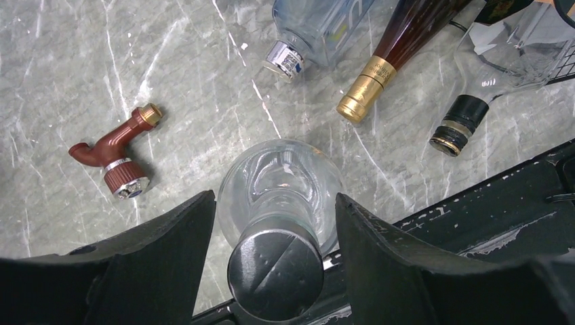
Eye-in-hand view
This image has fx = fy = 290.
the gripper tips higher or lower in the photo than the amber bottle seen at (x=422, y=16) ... lower
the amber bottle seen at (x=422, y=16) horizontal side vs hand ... right
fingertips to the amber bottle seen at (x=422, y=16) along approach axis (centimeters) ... 19.8
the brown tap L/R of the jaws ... left
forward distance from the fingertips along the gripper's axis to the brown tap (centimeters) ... 9.4
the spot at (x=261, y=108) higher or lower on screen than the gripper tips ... higher
